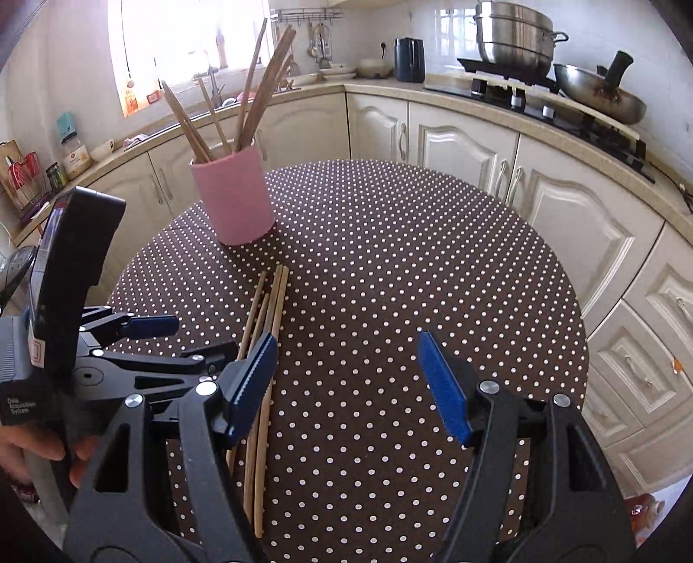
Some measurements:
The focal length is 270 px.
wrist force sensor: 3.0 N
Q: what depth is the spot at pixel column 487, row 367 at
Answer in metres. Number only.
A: 0.169
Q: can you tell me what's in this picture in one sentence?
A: a kitchen with a round table covered in a dark polka dot cloth, with a pink cup of sticks and a few loose chopsticks on it, and grippers with blue pads in the foreground.
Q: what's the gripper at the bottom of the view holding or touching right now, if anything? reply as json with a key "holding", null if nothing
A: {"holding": null}
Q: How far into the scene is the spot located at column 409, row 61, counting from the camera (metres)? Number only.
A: 0.880
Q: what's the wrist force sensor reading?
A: 3.0 N
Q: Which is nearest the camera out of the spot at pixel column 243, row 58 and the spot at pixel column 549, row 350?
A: spot at pixel column 549, row 350
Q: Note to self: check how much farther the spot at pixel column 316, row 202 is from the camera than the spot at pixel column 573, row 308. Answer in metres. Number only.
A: 0.162
